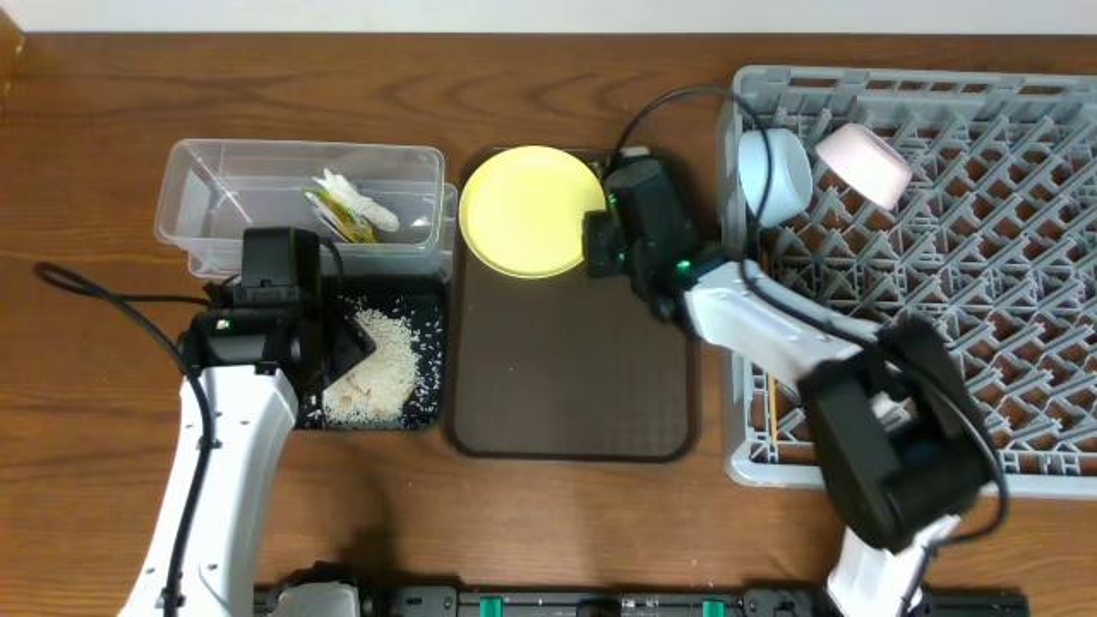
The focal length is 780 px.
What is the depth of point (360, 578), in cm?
69.6
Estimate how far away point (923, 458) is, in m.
0.484
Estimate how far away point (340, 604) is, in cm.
65.3
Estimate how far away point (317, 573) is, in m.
0.710
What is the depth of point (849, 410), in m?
0.475
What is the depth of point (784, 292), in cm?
59.2
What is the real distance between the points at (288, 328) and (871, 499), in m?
0.397
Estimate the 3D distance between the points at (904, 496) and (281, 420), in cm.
40.2
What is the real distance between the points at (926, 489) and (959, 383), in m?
0.069
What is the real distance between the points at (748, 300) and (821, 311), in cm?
6.1
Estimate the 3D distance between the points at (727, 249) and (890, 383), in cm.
20.3
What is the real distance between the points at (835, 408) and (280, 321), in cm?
36.9
